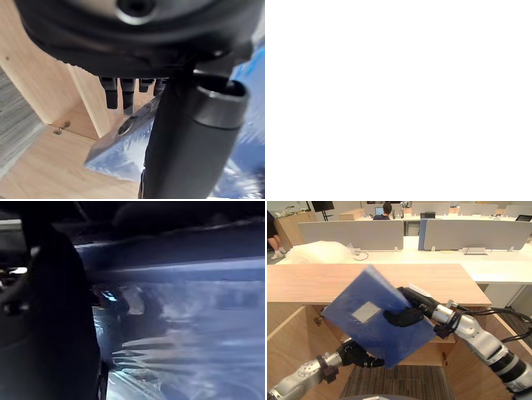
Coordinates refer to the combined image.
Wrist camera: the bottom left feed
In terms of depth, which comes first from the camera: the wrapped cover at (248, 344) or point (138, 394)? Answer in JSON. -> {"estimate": "wrapped cover at (248, 344)"}
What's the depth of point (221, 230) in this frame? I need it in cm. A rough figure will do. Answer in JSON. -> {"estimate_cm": 8}
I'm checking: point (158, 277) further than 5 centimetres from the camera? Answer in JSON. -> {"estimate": true}
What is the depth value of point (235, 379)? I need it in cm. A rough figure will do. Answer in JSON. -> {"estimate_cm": 10}
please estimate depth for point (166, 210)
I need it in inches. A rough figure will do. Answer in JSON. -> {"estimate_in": 3}
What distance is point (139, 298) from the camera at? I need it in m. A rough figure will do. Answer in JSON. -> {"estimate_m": 0.08}
